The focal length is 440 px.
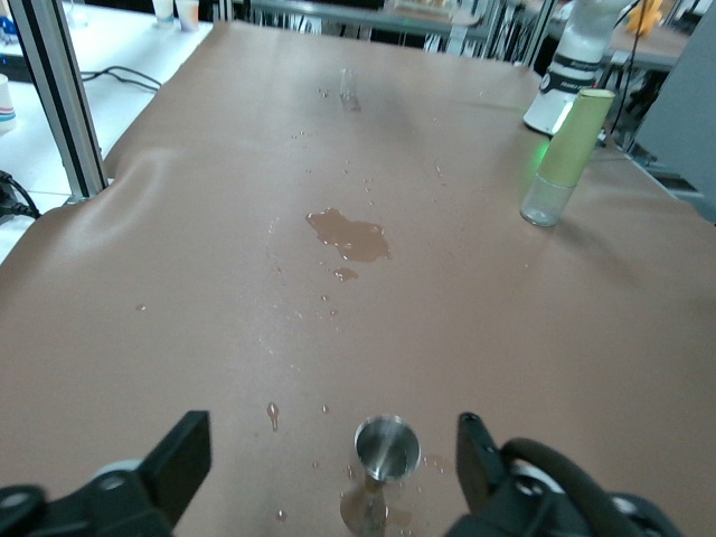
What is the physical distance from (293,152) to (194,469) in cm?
80.3

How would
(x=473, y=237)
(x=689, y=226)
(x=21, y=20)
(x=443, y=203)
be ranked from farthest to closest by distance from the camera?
(x=689, y=226)
(x=443, y=203)
(x=473, y=237)
(x=21, y=20)

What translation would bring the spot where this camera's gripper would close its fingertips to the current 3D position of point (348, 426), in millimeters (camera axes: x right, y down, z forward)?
(-3, 96, 281)

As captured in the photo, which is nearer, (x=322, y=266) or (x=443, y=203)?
(x=322, y=266)

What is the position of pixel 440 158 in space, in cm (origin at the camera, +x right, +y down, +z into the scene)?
(17.4, -25.3, 95.5)

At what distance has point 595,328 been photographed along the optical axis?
61.0 cm

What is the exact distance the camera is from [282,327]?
0.532 m

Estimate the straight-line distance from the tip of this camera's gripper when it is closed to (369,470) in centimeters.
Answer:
16.9

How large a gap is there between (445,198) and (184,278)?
493 mm

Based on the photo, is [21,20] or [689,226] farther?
[689,226]

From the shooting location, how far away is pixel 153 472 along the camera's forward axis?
115 millimetres

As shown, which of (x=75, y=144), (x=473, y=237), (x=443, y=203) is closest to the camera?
(x=75, y=144)

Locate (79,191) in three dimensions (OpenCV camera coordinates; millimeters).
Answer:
(-425, -123, 649)

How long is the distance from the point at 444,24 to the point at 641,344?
2.056 meters

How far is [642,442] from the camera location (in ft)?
1.572

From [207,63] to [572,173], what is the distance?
101.2 centimetres

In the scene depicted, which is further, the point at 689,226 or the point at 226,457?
the point at 689,226

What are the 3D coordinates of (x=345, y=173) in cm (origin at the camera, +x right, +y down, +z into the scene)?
(-3.2, -19.3, 84.2)

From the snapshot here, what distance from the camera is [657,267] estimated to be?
749 millimetres

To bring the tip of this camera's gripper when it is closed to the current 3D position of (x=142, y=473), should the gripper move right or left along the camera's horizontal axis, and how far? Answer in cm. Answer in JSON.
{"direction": "left", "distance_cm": 4.8}

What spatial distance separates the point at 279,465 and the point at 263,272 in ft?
0.893

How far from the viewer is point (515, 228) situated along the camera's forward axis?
78.0 centimetres

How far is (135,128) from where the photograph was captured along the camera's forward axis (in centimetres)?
86.2

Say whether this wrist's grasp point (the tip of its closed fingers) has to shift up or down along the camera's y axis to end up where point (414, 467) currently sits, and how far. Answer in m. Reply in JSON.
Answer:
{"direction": "down", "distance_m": 0.076}

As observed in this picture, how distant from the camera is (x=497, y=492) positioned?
106 mm

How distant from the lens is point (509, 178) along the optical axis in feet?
3.056

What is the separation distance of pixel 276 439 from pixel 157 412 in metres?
0.122
